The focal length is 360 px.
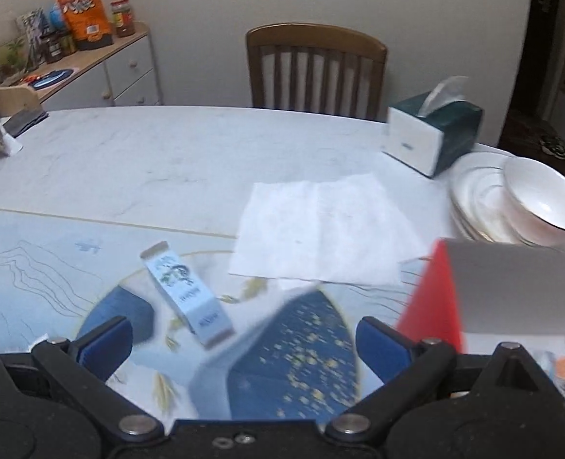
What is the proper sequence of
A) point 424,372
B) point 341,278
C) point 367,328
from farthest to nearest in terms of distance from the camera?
point 341,278 > point 367,328 > point 424,372

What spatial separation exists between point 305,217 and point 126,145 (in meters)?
0.315

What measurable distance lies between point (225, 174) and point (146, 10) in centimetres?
98.3

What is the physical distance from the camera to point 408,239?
14.73 inches

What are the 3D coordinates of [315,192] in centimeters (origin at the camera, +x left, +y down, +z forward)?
(-3.9, -4.3, 42.2)

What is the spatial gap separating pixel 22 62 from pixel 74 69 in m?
0.211

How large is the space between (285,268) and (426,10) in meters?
1.035

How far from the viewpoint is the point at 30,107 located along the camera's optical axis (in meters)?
0.646

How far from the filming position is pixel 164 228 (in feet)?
1.257

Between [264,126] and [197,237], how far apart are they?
0.254 metres

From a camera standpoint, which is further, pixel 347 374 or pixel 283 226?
pixel 283 226

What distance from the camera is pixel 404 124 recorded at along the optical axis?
17.61 inches

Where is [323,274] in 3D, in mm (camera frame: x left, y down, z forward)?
(-39, 42, 338)

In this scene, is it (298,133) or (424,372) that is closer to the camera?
(424,372)

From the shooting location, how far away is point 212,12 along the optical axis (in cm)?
103.1

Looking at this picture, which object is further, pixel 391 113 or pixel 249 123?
pixel 249 123

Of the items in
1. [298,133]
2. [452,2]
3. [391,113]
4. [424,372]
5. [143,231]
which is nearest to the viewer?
[424,372]

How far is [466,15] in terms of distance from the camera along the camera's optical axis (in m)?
0.899

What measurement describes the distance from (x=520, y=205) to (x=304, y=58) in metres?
0.985

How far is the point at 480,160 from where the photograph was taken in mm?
405

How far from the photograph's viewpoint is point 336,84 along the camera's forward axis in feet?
3.649

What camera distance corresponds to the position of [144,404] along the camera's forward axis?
0.790 ft

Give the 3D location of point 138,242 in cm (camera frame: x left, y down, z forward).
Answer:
(15.4, 1.4, 36.8)
